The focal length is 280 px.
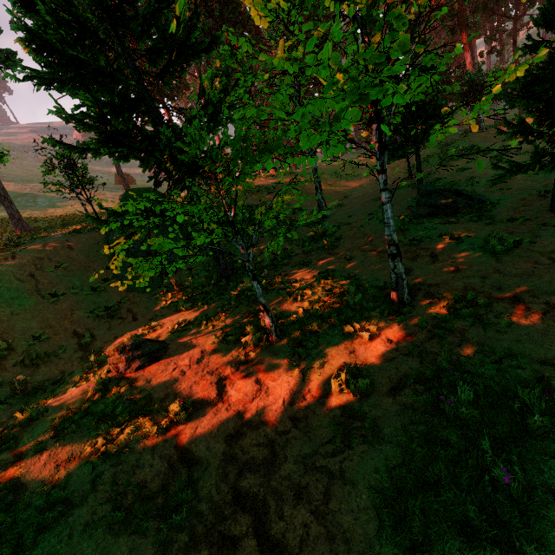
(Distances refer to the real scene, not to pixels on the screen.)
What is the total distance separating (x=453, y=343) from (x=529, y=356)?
3.49 ft

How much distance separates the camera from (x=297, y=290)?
920 cm

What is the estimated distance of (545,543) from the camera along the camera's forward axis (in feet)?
8.73

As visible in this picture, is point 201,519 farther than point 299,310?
No

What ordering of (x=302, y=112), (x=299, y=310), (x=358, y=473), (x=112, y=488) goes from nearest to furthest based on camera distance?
(x=302, y=112) → (x=358, y=473) → (x=112, y=488) → (x=299, y=310)

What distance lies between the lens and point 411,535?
3.03 m

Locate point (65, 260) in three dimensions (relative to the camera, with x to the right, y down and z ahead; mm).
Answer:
(-10064, -803, 13172)

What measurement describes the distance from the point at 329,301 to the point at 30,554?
7038mm

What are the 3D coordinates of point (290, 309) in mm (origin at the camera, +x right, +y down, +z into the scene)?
(377, 948, 8312)

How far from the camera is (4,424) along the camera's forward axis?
7.69m

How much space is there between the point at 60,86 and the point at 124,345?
8.19 metres

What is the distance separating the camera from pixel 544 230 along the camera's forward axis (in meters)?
8.48

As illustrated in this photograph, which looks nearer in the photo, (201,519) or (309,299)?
(201,519)

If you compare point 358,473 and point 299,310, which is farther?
point 299,310

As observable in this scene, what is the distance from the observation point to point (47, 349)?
10430 millimetres

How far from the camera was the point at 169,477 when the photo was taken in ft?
15.1

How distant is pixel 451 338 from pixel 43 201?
4561cm

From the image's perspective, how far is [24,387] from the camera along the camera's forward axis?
8.76m

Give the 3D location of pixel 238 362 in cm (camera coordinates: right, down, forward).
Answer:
(-95, 210, 681)

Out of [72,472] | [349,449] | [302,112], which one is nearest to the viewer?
[302,112]

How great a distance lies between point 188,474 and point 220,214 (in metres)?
4.26

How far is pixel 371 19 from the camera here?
5.08 meters

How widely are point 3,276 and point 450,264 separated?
1645cm
